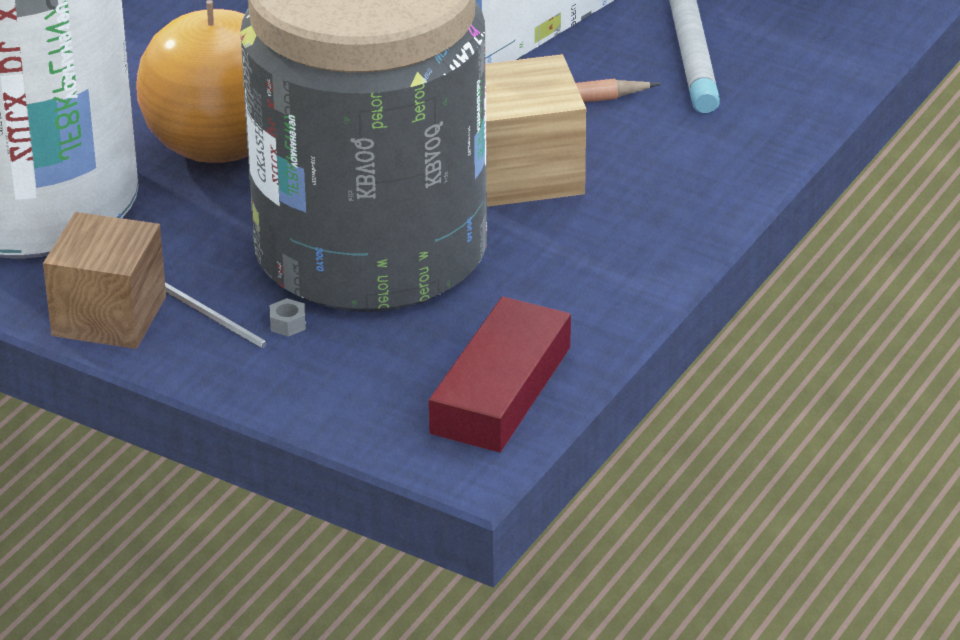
Input: I'd like the distance from the camera to the nut near column 287, row 317. Answer in centimeters. Use a full sentence.
Output: The nut near column 287, row 317 has a depth from the camera of 116 centimeters.
Input: Which one is more distant from the lens: pixel column 310, row 108 or pixel column 241, row 541? Use a full sentence.
Output: In terms of distance to the camera, between pixel column 310, row 108 and pixel column 241, row 541 the larger belongs to pixel column 241, row 541.
Input: How far from the camera would you say the block near column 105, row 280 is in centimeters? Use a full sentence.
Output: Along the camera's viewing axis, the block near column 105, row 280 is 114 centimeters out.
Input: Find the distance between pixel column 187, row 145 and the camera. Answer in centimeters. Use a full sentence.
Output: The depth of pixel column 187, row 145 is 123 centimeters.
Input: Ranking pixel column 882, row 535 and pixel column 142, row 123 by distance from the camera, which comes out farther? Use a full sentence.
Output: Of pixel column 882, row 535 and pixel column 142, row 123, the more distant from the viewpoint is pixel column 882, row 535.
Input: What depth does the camera see pixel column 239, row 6 at in centimeters? Use a full sentence.
Output: The range from the camera to pixel column 239, row 6 is 135 centimeters.
Input: How far is the nut near column 287, row 317 located from the block near column 105, row 280 in centimeters? Use a full sentence.
Output: The nut near column 287, row 317 and the block near column 105, row 280 sit about 7 centimeters from each other.
